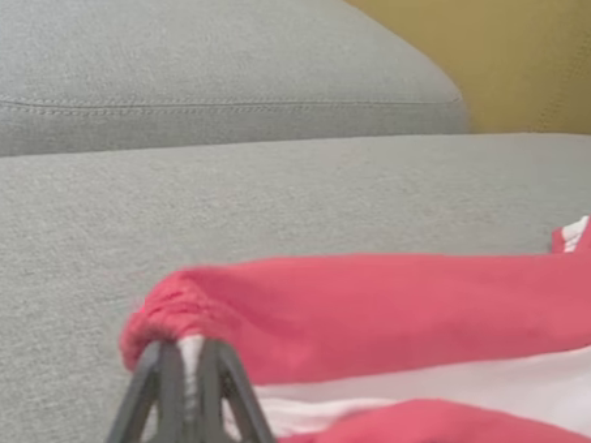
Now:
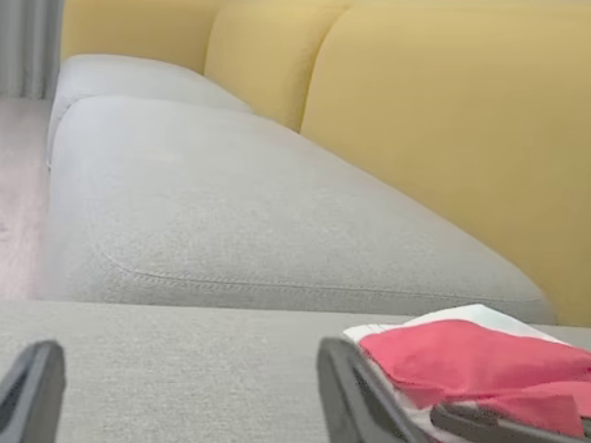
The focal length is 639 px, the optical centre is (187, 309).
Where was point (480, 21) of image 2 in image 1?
out of view
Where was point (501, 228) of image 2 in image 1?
[407, 12]
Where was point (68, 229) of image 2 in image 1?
out of view
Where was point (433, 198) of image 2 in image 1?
out of view
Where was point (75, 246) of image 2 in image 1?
out of view
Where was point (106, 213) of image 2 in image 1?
out of view
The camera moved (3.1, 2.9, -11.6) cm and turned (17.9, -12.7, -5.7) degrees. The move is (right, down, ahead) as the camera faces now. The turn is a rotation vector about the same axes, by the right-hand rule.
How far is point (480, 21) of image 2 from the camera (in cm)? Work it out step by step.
Same point in image 1: out of view, so can't triangulate
Estimated depth ≈ 102.1 cm
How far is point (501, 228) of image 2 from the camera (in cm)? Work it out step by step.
Same point in image 1: (407, 12)
Lens distortion: small
With the camera's turn undone = (407, 12) rotated by (-17.9, 12.7, 5.7) degrees = (574, 242)
Disparity in x = 574 - 501 = 73 px
Pixels from centre = 574 - 187 = 387 px
Depth = (focal length · move right - pixels from centre · move ahead) / disparity = (639 · 3.1 - 387 · (-11.6)) / 73 = (1980.9 - (-4489.2)) / 73 = 6470.1 / 73 = 88.6 cm
